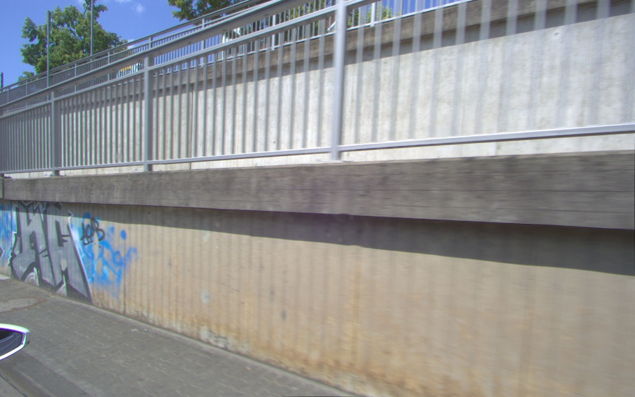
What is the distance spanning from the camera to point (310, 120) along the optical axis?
259 centimetres

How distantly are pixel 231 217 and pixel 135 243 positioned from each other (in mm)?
1574

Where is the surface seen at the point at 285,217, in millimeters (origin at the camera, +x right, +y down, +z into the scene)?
(-253, 95, 2538)

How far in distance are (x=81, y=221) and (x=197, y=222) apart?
7.87 ft

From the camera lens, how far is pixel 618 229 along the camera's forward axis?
145 centimetres

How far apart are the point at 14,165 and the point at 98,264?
3.57 m

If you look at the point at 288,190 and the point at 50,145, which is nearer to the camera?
the point at 288,190

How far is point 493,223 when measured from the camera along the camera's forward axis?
1699 millimetres

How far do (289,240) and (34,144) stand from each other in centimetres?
547

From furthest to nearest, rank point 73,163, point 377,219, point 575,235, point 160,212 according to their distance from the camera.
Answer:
point 73,163 > point 160,212 > point 377,219 > point 575,235

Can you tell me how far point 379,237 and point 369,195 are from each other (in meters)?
0.29

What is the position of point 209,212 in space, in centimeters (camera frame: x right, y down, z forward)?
(-100, 7, 301)

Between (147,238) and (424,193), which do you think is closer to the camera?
(424,193)

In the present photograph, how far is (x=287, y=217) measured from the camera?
2530 mm

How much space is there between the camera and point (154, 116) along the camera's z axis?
12.0 ft

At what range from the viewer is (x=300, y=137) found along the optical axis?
22.2 ft

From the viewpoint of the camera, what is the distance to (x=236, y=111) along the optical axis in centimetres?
291

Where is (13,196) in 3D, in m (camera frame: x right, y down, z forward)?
(-5.07, -0.13, 5.40)

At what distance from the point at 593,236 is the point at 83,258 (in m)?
5.29

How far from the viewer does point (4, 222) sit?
5969 mm

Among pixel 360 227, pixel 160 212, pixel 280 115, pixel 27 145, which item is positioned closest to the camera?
pixel 360 227

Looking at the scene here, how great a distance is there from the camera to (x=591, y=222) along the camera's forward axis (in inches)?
59.1
